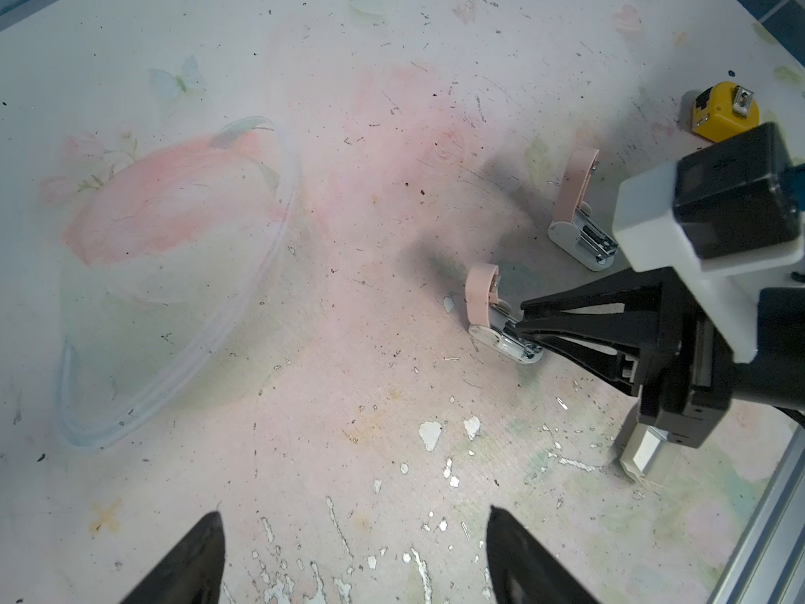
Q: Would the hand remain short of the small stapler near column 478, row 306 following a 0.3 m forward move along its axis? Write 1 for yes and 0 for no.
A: 0
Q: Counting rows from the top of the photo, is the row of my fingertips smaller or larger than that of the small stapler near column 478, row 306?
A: larger
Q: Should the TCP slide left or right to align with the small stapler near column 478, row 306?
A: right
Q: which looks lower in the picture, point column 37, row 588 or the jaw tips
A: point column 37, row 588
